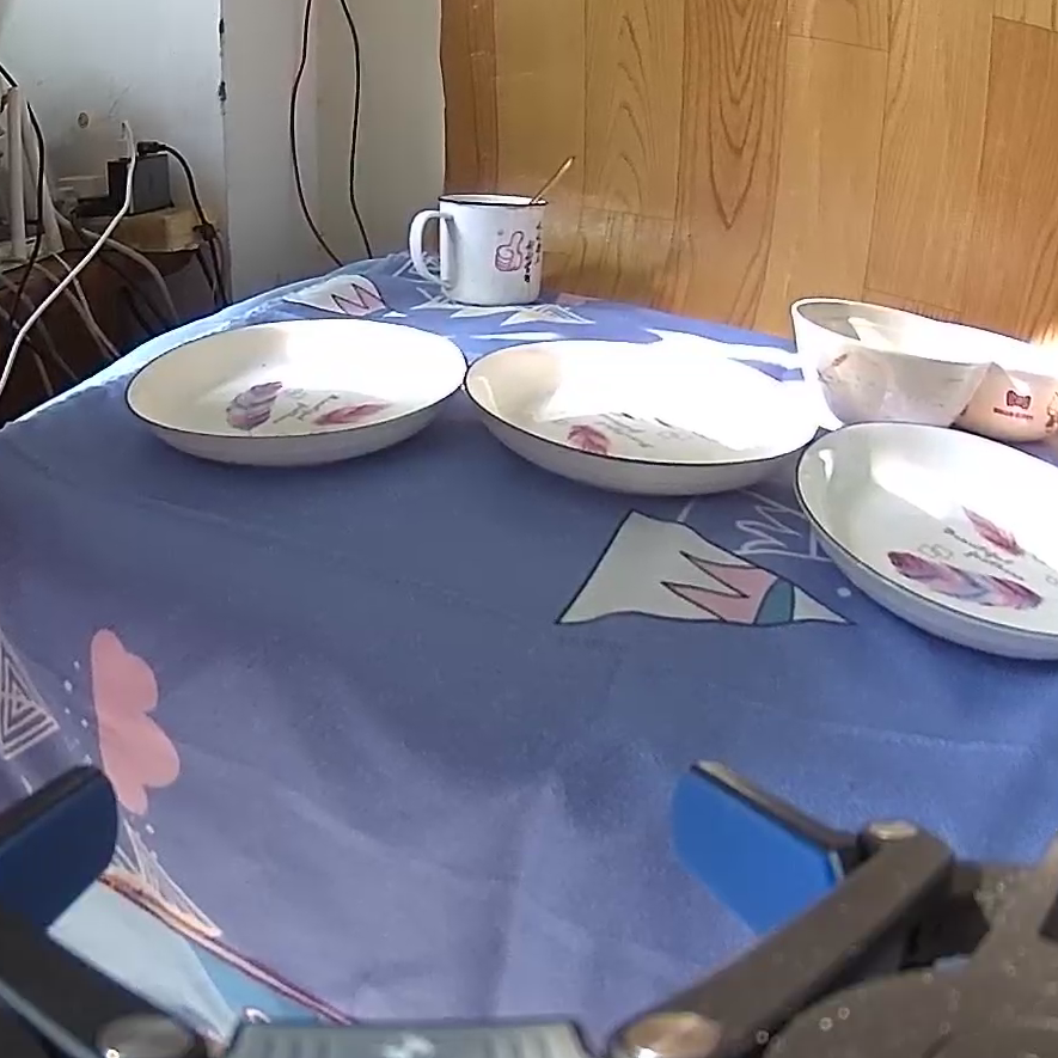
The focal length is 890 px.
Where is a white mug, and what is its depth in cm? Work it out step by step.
Pixel: (483, 246)
Opposite edges: (405, 250), (543, 250)
Apparent span = 543 - 405 = 138 px
Actual span: about 11.6 cm
Depth = focal length * actual span / apparent span = 890 * 11.6 / 138 = 74.8 cm
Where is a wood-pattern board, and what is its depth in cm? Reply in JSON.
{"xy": [842, 43], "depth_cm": 59.9}
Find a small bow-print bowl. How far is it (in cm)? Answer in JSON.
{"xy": [1015, 396], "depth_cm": 46.9}
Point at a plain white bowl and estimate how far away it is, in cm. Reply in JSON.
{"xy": [896, 360], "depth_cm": 42.1}
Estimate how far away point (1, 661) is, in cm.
41.5
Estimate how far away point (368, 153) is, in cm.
87.9
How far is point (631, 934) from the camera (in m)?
0.24
